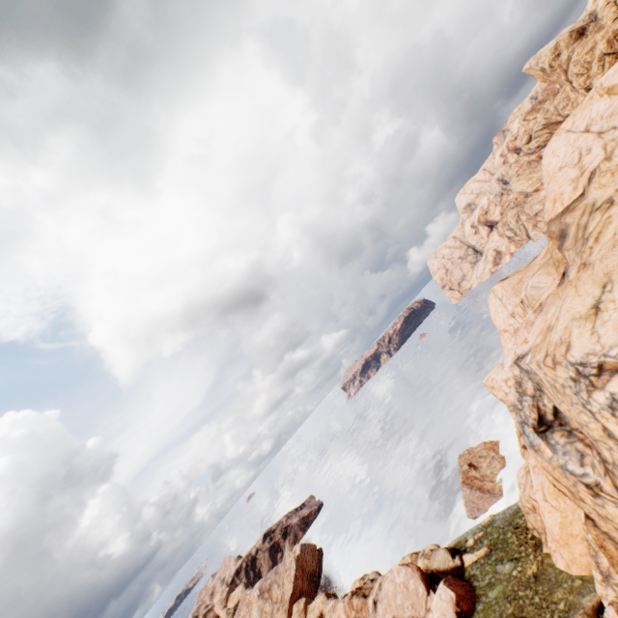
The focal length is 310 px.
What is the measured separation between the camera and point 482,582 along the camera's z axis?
3200 cm

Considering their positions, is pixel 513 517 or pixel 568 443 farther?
pixel 513 517

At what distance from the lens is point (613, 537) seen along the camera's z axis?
19.3m

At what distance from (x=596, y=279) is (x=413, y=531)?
191ft

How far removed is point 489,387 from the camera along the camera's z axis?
25125mm

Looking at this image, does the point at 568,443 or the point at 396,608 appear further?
the point at 396,608

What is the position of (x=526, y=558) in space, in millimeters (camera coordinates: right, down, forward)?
(21130, 24222, 29984)

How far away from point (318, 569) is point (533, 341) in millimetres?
79289

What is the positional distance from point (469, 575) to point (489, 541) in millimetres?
4876

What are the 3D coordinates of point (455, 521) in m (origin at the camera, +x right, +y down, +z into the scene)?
(22.47, 32.71, 47.47)

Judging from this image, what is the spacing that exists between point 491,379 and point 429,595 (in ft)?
90.5

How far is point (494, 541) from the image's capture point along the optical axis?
36.2 metres

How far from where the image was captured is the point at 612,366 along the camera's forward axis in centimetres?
1125

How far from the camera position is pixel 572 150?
3128cm

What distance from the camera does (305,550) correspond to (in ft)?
234

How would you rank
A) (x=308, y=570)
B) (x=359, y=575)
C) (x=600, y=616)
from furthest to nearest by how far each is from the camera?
(x=308, y=570), (x=359, y=575), (x=600, y=616)

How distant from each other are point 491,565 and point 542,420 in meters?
28.2

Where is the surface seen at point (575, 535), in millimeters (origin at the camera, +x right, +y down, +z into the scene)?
(21039, 17908, 24438)

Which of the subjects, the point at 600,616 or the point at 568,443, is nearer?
the point at 568,443

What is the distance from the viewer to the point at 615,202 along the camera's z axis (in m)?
20.3

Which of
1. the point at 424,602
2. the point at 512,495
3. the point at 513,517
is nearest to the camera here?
the point at 424,602

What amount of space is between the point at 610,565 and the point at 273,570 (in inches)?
3010

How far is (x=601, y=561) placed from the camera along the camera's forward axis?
65.1 ft
